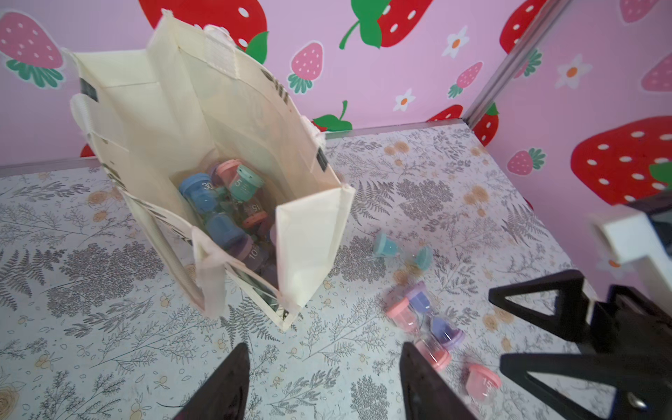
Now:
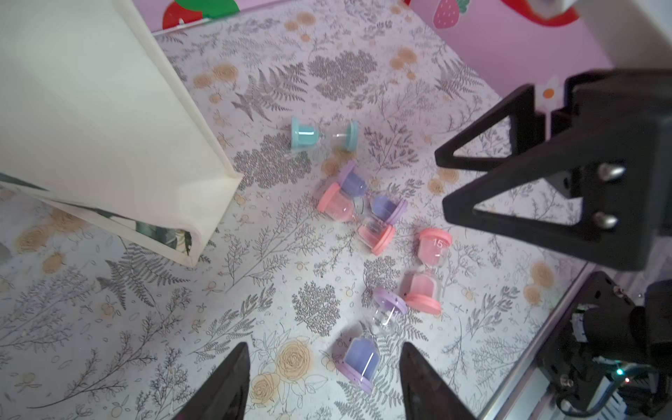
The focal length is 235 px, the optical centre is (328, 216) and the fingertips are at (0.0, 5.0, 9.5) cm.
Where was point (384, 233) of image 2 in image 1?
[440, 357]
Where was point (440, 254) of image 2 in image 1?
[487, 394]
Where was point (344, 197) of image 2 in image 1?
[410, 311]
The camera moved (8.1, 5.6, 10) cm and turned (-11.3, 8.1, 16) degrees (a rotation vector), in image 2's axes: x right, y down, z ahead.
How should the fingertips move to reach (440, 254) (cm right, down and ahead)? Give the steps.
In image 1: (487, 394)
Lens distortion: small, but non-square pixels can throw off triangulation
Depth ≈ 30.8 cm
Right of the camera ≈ 14.7 cm
Down from the camera ≈ 4.7 cm
Offset = (right, down, depth) - fingertips = (14.7, 4.7, 30.8) - (0.0, 5.0, 9.5) = (14.7, -0.3, 21.3) cm
Would closing now pinch that exact spot? no
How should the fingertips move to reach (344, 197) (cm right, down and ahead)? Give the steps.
In image 1: (410, 311)
Lens distortion: small, but non-square pixels can throw off triangulation
Depth ≈ 33.0 cm
Right of the camera ≈ 2.3 cm
Down from the camera ≈ -2.5 cm
Offset = (right, down, depth) - fingertips = (2.3, -2.5, 33.0) - (0.0, 5.0, 9.5) = (2.3, -7.5, 23.5) cm
Would closing now pinch that exact spot? no
